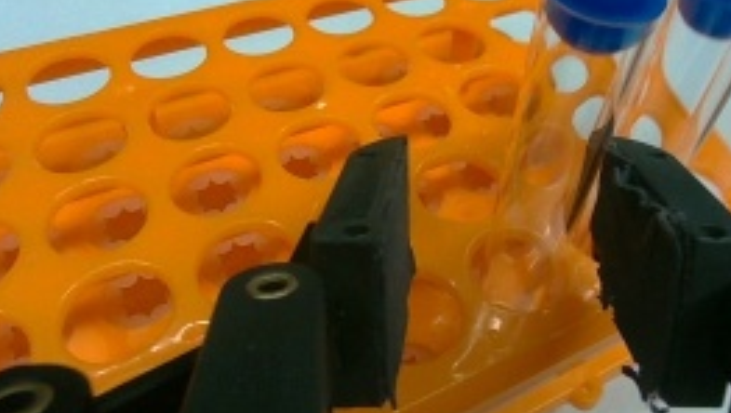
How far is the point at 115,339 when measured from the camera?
114mm

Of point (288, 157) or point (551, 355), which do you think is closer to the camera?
point (551, 355)

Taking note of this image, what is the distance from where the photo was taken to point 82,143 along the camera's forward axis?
0.472 feet

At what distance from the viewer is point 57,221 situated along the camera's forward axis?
128mm

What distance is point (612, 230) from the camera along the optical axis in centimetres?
8.4

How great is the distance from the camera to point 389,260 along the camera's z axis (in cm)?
7.9

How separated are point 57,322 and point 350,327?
0.062 meters

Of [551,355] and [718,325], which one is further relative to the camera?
[551,355]

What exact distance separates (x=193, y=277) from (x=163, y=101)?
0.051m

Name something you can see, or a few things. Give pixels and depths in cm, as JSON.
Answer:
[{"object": "orange rack", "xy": [138, 154], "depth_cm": 13.7}]

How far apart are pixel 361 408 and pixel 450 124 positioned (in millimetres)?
75

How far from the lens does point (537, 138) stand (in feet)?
0.264

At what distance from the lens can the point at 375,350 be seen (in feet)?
0.258

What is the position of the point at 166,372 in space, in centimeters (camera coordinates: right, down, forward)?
(-2.2, 1.9, 7.3)

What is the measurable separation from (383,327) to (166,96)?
9.5 cm

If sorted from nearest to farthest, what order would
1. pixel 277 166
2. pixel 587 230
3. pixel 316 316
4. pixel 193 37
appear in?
1. pixel 316 316
2. pixel 587 230
3. pixel 277 166
4. pixel 193 37

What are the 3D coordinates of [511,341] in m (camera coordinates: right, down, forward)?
(0.026, 0.024, 0.107)

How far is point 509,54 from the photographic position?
0.156 metres
